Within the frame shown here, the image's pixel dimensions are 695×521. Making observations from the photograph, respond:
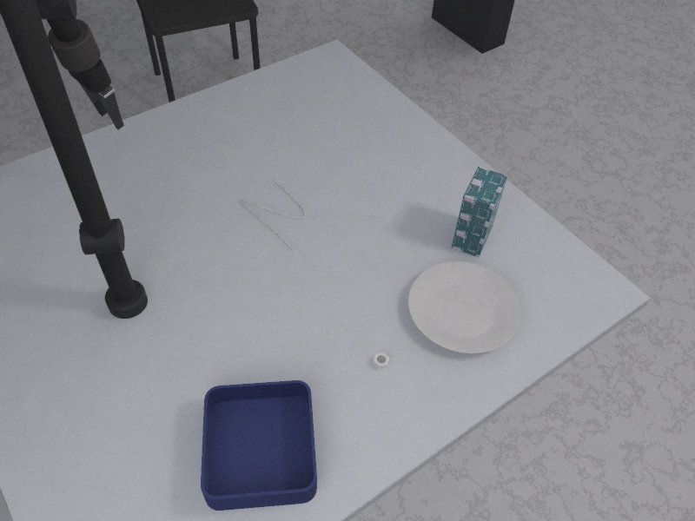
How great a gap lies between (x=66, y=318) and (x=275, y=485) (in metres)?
0.523

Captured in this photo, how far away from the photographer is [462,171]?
154.6 centimetres

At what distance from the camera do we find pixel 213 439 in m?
1.111

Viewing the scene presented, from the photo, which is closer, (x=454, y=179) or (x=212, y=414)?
(x=212, y=414)

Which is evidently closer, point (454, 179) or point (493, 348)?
point (493, 348)

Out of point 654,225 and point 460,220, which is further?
point 654,225

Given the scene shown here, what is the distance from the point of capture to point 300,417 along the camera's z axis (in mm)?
1141

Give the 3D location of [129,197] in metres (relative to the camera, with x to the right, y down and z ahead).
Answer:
(-0.479, -0.138, 1.461)

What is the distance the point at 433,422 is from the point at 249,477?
0.322 m

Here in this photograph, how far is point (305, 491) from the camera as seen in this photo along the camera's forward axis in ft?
3.332

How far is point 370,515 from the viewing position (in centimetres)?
187.1

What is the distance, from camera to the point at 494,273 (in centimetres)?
132.7

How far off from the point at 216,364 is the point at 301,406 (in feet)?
0.580

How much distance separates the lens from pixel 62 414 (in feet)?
3.721

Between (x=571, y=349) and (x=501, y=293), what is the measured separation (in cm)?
16.5

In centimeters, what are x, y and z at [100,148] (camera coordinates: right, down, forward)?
(-57.8, -26.1, 155.7)

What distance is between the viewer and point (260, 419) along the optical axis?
113.6 cm
